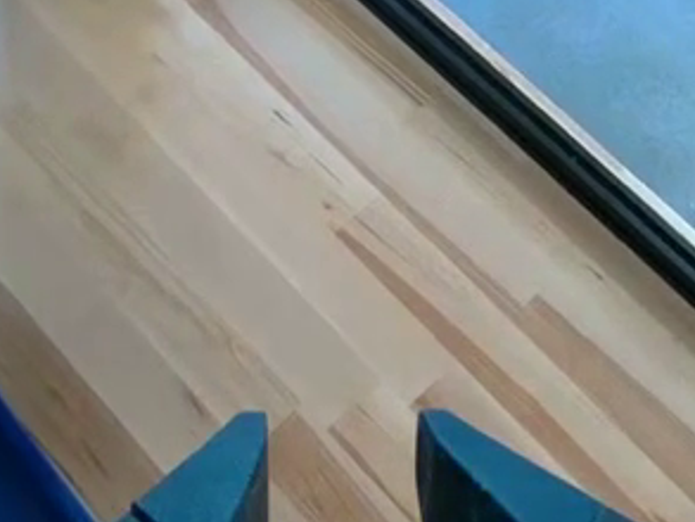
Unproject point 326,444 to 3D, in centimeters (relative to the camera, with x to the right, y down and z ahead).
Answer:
(-1.3, 11.0, 45.5)

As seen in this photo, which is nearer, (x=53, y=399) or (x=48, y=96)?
(x=53, y=399)

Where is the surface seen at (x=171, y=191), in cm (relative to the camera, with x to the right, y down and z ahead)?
(-11.6, -4.6, 50.6)

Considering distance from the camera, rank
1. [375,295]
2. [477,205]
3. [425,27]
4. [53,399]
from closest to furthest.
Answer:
1. [53,399]
2. [375,295]
3. [477,205]
4. [425,27]

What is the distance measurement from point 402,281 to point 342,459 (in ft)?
0.395

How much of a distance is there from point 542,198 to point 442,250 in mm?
80

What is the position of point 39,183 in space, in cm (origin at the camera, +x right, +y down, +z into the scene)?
(-20.3, -5.1, 49.5)

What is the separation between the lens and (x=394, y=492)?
45.0 cm

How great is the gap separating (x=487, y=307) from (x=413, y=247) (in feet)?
0.198

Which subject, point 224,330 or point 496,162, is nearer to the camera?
point 224,330

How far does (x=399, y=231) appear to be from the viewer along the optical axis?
51.5 centimetres

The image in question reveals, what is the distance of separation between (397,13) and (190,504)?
537 mm

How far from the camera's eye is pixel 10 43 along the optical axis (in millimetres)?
532

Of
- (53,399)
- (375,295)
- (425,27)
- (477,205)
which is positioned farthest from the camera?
(425,27)

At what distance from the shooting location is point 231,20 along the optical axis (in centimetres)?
56.2

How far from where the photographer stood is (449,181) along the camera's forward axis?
0.533 metres

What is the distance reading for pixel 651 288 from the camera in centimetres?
52.1

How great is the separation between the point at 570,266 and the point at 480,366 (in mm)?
94

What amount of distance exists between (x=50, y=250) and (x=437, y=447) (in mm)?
433

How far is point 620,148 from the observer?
1.599m

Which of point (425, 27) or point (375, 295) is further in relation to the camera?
point (425, 27)

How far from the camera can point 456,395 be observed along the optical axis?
478 millimetres

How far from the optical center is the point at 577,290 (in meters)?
0.514
